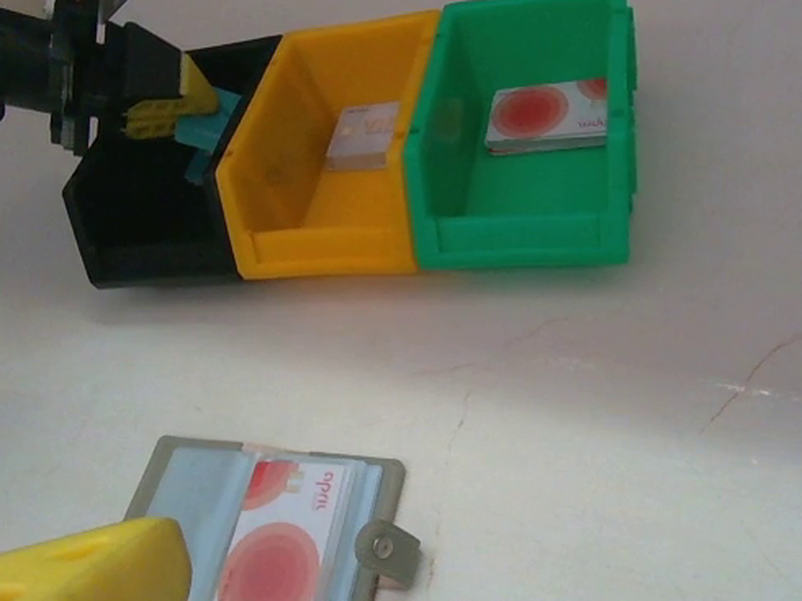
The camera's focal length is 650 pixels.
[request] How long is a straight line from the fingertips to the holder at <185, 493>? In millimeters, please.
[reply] 322
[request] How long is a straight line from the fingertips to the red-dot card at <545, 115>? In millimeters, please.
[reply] 388
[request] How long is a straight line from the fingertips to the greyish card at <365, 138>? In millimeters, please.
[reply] 425
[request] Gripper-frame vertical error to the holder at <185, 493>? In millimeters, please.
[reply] down: 174
